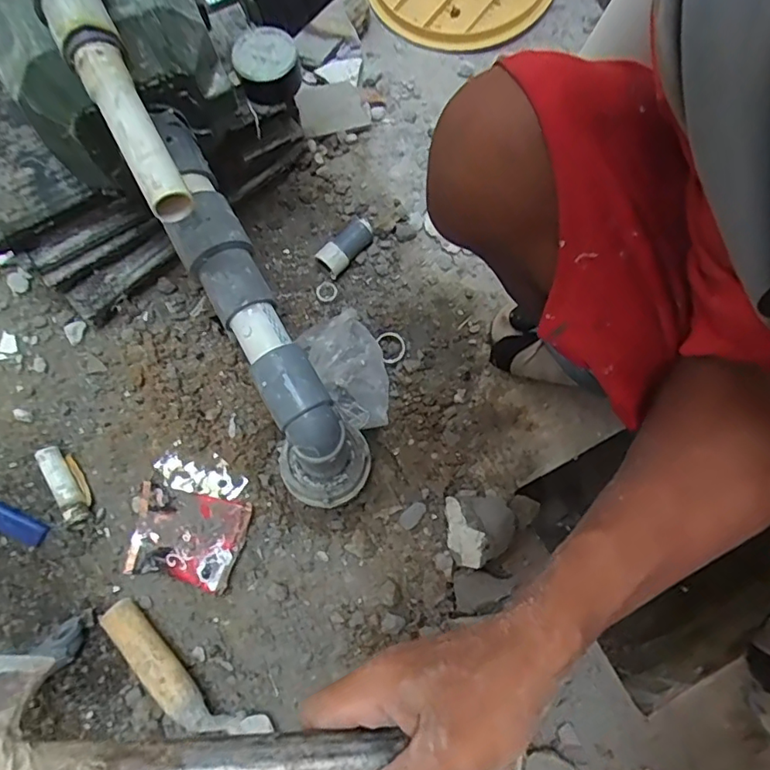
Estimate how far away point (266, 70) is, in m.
0.428
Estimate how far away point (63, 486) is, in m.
0.548
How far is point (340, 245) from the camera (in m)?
0.616
